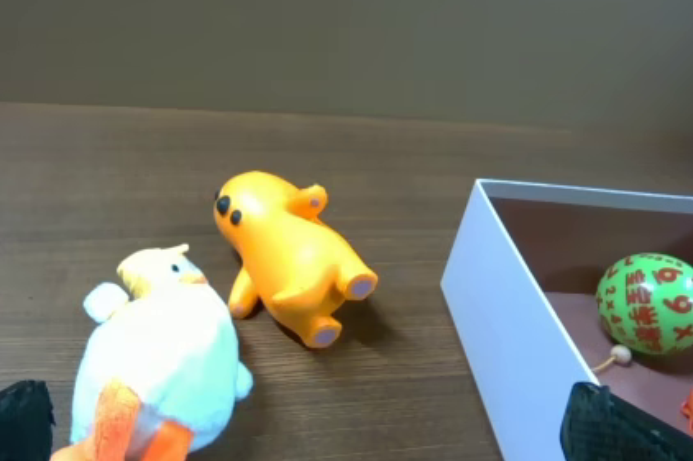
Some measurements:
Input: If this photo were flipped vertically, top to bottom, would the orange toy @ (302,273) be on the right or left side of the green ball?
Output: left
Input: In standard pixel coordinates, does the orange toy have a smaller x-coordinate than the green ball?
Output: yes
